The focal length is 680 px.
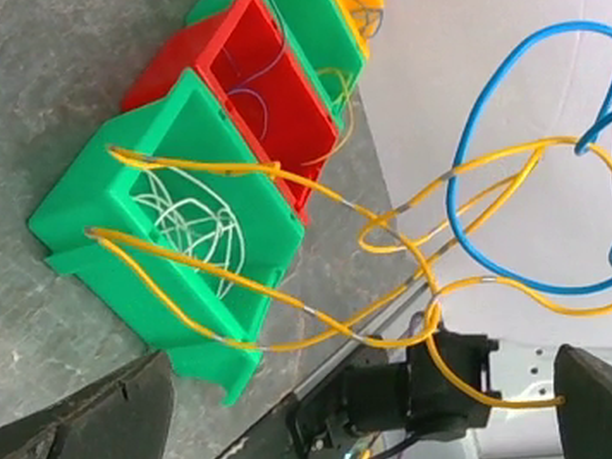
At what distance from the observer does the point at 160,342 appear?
1.421 feet

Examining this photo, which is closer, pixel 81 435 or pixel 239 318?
pixel 81 435

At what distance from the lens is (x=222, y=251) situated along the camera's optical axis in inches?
19.85

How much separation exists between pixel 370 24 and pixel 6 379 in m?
0.539

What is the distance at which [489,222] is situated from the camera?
2.760 feet

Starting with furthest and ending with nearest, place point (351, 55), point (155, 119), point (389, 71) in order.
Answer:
1. point (389, 71)
2. point (351, 55)
3. point (155, 119)

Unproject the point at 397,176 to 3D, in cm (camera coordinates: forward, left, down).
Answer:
(88.0, -12.1, -6.9)

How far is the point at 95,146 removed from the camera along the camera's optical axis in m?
0.418

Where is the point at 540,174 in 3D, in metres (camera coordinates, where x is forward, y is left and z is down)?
(0.799, -0.284, -0.067)

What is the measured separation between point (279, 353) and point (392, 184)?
0.379m

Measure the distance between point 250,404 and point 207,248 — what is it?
12.7 cm

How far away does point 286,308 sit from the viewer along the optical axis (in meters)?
0.591

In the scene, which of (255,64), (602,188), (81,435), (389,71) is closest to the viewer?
(81,435)

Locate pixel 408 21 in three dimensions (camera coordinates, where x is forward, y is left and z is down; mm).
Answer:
(835, -127, -254)

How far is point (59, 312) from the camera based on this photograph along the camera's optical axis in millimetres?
394

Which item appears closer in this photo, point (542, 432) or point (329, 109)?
point (329, 109)

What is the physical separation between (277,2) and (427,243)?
0.387 meters

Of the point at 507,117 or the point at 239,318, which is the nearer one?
the point at 239,318

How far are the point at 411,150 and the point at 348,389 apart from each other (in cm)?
36.9

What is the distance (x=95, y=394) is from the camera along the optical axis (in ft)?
0.375

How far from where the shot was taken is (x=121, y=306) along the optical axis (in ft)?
1.369

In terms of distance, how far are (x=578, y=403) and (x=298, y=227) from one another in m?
0.368

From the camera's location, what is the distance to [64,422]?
101 millimetres
